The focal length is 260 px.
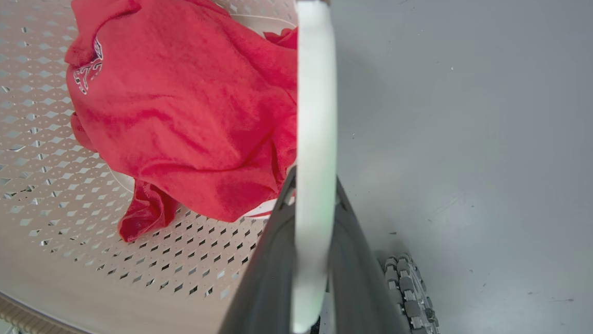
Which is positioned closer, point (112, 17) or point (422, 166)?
point (112, 17)

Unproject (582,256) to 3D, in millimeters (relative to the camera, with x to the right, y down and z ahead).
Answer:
(316, 99, 262)

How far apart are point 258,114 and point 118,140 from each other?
12.0 cm

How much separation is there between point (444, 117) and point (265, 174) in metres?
0.20

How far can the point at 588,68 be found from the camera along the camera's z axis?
0.722ft

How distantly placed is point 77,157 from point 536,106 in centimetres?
49.1

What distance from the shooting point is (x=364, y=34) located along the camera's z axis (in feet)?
0.86

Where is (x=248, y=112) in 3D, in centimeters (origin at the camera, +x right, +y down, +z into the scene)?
(-3.9, -4.5, 21.0)

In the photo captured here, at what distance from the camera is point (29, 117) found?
0.26m

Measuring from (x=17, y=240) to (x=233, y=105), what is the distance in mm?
232

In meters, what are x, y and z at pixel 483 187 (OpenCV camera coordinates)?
(0.202, 0.022, 0.270)

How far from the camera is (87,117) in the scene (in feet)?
0.74

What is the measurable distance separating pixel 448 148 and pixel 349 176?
0.368 ft

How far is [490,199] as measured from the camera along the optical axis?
0.27 metres

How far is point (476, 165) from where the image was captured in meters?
0.27

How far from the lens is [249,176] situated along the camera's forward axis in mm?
233

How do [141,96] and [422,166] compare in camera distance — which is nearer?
[141,96]

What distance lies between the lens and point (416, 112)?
0.27 metres

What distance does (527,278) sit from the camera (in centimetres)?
28.3

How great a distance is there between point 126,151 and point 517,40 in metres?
0.37
